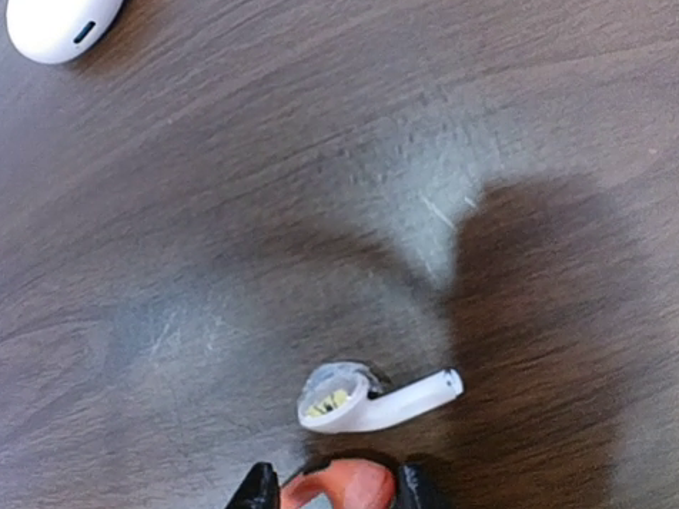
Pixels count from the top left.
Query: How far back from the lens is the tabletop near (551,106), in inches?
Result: 3.5 in
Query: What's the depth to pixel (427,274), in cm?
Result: 9.7 cm
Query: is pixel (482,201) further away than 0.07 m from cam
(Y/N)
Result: Y
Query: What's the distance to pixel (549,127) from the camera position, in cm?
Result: 8.9 cm
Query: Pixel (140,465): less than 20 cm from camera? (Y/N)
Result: Y
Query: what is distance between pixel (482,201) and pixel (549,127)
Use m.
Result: 0.021 m
